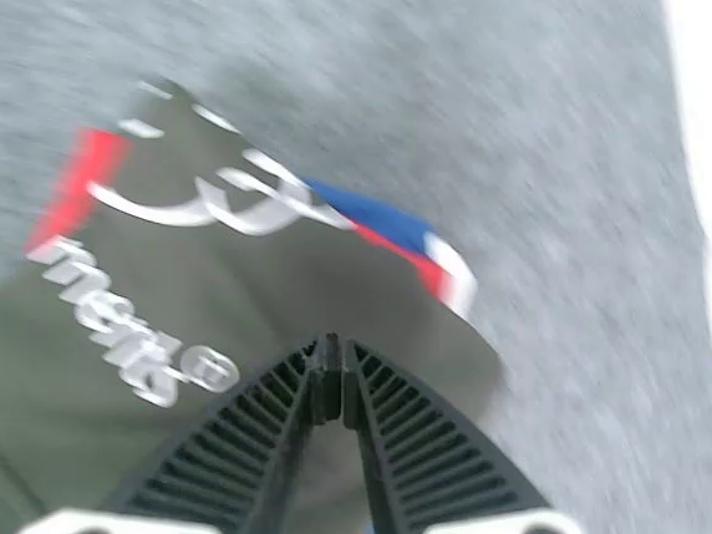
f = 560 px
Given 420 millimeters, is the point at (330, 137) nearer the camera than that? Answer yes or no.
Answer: yes
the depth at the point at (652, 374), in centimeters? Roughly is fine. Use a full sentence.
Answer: The range from the camera to the point at (652, 374) is 34 centimeters.
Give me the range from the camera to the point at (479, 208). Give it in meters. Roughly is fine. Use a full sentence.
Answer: Relative to the camera, the point at (479, 208) sits at a depth of 0.31 meters.
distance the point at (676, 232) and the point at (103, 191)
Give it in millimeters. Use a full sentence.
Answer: The segment joining the point at (676, 232) and the point at (103, 191) has a length of 336 millimeters.
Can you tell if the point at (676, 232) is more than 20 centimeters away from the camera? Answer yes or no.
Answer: yes
